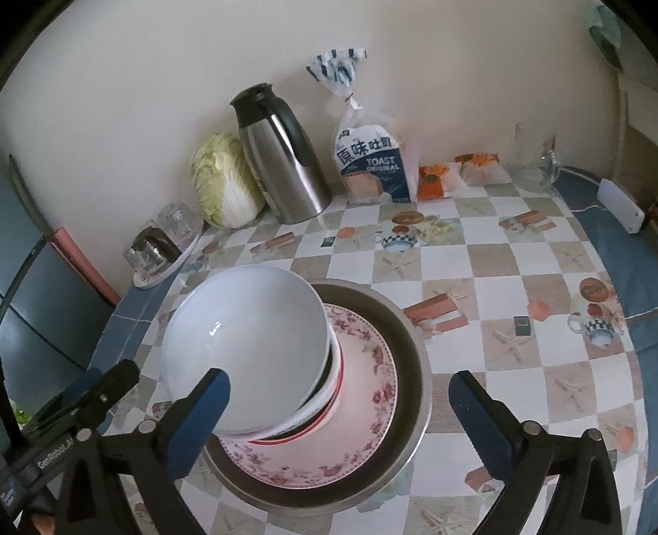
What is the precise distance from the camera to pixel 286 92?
44.3 cm

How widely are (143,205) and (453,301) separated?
95.3cm

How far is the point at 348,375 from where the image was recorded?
236 mm

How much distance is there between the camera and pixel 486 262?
0.995ft

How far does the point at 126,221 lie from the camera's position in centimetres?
81.1

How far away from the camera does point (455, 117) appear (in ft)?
1.34

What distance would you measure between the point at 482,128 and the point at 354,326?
1.526ft

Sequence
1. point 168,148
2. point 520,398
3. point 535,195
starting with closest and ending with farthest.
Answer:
point 520,398 → point 535,195 → point 168,148

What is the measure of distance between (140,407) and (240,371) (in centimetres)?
35.2

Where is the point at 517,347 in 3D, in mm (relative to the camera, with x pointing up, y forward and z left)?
(-79, 215, -199)

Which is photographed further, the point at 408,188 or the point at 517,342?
the point at 408,188

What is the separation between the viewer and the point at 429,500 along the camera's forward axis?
0.14 metres

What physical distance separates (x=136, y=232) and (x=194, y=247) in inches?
19.67

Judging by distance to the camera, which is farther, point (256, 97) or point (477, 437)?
point (256, 97)

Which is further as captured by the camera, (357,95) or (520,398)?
(357,95)

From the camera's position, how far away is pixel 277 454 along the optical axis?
19.2cm

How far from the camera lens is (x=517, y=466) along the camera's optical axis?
4.1 centimetres

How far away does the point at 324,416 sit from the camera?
0.15 m

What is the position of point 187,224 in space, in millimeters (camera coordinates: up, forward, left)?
(127, 642, 388)

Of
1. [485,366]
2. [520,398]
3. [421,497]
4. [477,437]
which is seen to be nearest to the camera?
[477,437]

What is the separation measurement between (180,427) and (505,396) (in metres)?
0.26

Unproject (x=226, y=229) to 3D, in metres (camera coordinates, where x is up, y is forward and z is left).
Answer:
(0.094, 0.584, 0.240)

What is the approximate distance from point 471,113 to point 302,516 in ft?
2.06
